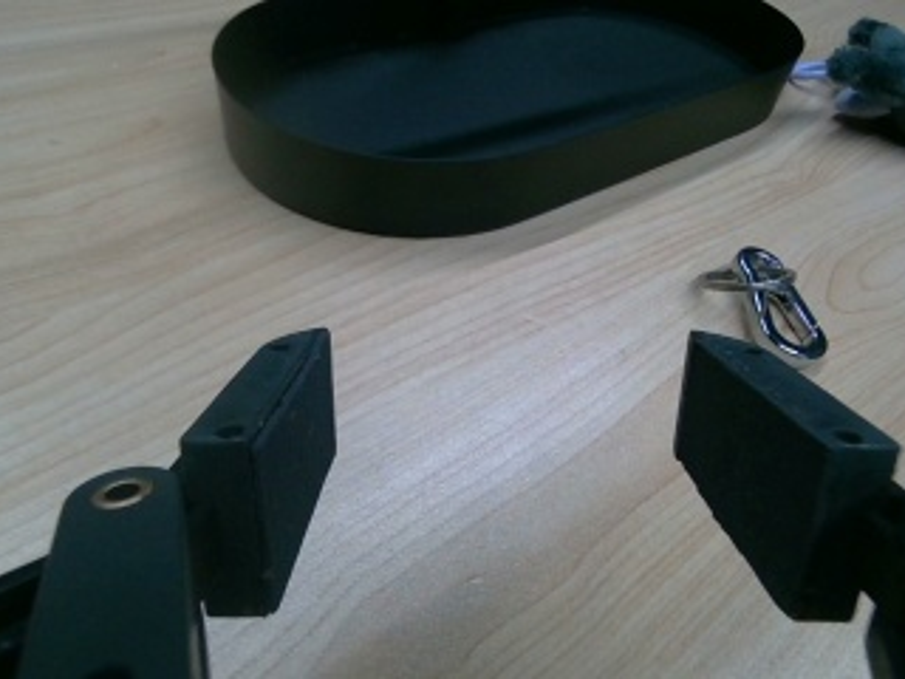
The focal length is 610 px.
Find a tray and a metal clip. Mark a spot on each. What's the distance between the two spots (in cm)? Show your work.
Tray: pixel (431, 120), depth ≈ 26.8 cm
Metal clip: pixel (756, 275), depth ≈ 20.1 cm
Difference across the image ≈ 13.2 cm
Depth difference = 26.8 − 20.1 = 6.7 cm
Straight-line distance = √(difference across the image² + depth difference²) = √(13.2² + 6.7²) = 14.8 cm
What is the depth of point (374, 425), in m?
0.160
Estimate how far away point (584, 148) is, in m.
0.220
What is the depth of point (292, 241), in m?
0.207
